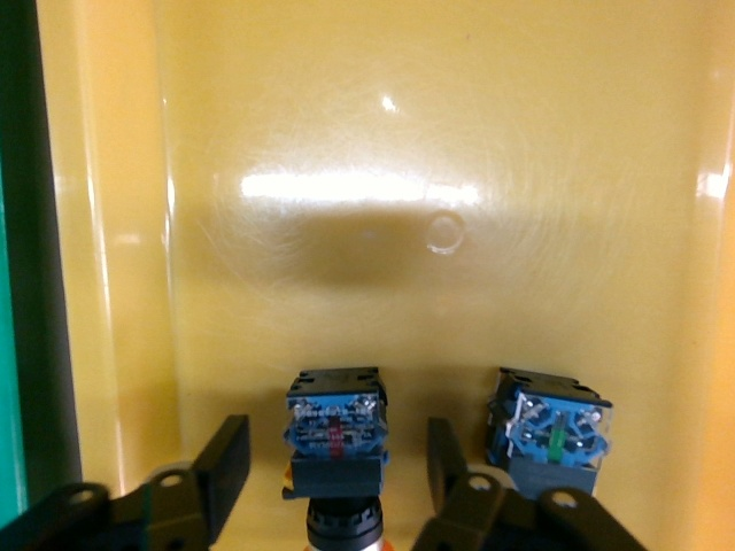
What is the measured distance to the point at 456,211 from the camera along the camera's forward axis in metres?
0.17

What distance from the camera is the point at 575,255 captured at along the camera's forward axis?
17.6 cm

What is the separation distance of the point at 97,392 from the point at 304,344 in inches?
2.96

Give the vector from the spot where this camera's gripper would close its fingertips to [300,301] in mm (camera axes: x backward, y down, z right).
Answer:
(-14, -50, -17)

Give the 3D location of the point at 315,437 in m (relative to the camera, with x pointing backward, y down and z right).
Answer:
(-0.158, 0.057, -0.020)

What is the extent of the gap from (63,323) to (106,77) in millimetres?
98

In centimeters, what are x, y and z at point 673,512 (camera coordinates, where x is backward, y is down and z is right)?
(-18.9, 10.1, 13.0)

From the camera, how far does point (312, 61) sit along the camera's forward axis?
0.17m

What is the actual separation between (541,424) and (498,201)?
0.08 m

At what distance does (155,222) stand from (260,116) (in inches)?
2.23

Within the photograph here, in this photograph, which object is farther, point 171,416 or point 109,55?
point 171,416

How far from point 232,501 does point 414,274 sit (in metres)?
0.10

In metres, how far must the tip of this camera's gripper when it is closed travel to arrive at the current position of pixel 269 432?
0.04

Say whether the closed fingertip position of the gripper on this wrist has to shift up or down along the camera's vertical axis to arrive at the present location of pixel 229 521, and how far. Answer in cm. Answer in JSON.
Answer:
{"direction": "down", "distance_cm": 4.6}

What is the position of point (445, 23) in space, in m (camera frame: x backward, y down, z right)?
(-0.165, -0.095, 0.028)

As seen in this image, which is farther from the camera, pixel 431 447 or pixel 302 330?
pixel 302 330

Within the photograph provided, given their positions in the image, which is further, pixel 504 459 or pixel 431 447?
pixel 504 459

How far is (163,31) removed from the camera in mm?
163

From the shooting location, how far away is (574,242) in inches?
6.89

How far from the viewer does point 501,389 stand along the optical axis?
17.4cm

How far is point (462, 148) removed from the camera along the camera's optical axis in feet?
0.56

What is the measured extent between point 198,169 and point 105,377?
0.272 ft

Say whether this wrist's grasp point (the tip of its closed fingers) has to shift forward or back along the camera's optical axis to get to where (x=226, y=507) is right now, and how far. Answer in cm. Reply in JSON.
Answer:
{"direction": "back", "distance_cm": 3.2}

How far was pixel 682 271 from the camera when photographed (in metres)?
0.18

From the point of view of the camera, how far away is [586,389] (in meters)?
0.17
